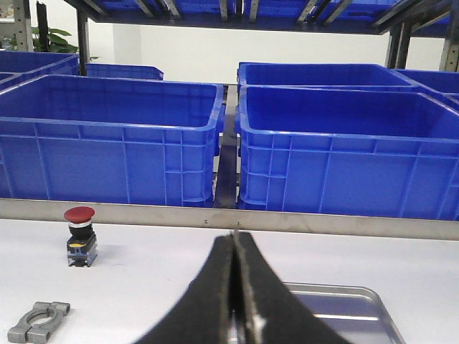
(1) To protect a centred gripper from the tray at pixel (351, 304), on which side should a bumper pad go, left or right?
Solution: right
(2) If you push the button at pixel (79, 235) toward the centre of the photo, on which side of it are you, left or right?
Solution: left
